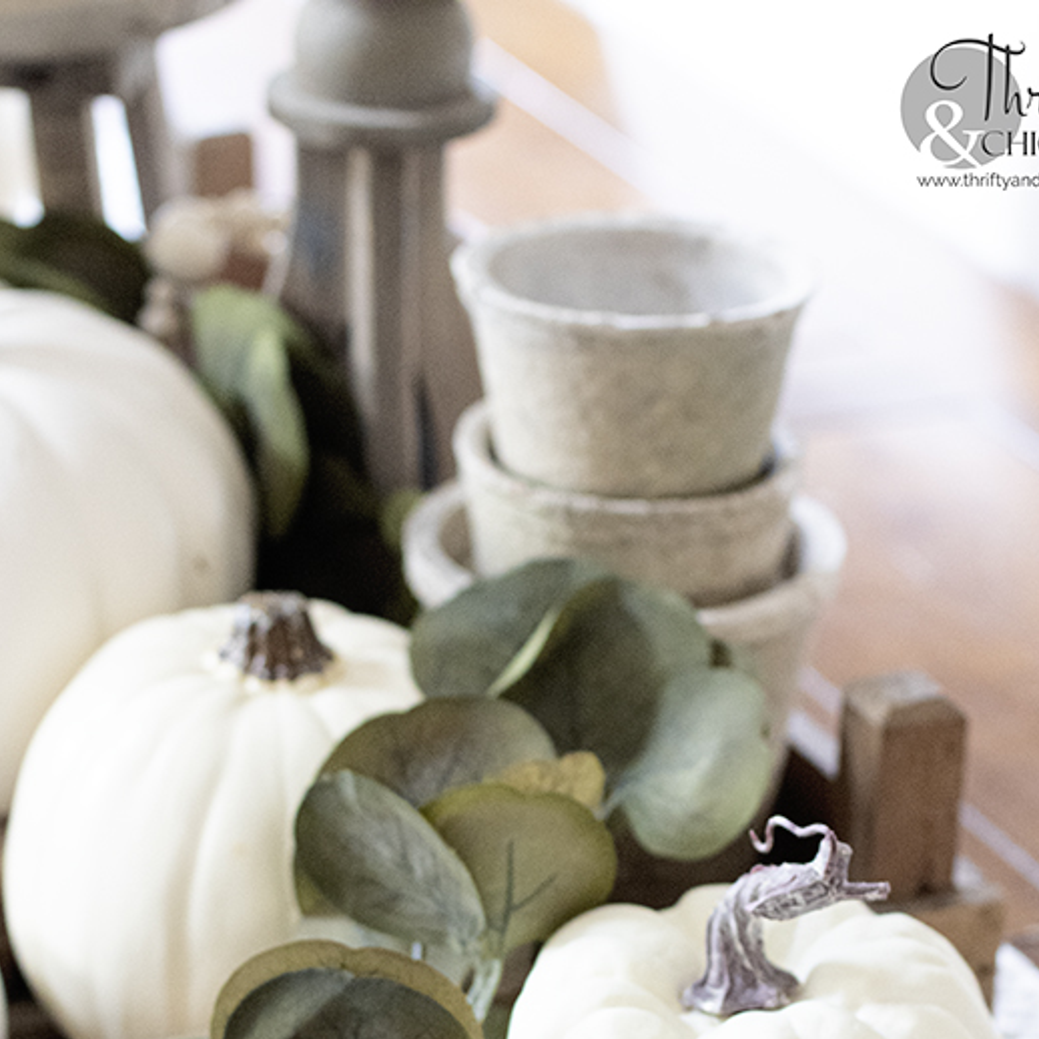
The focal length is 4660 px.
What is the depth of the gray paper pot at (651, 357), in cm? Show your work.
Edges: (455, 279), (807, 279)
Actual size ≈ 10.8 cm
Size in the image = 807 - 455 = 352 px
Depth = focal length · actual size / size in the image = 4660 · 10.8 / 352 = 143.0 cm
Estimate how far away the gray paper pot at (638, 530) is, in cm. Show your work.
Edges: (461, 482), (791, 541)
Actual size ≈ 10.3 cm
Size in the image = √((791 - 461)² + (541 - 482)²) = 335 px
Depth = focal length · actual size / size in the image = 4660 · 10.3 / 335 = 143.3 cm
